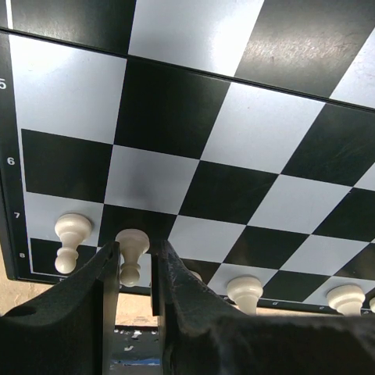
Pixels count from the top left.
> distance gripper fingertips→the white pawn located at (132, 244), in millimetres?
4 millimetres
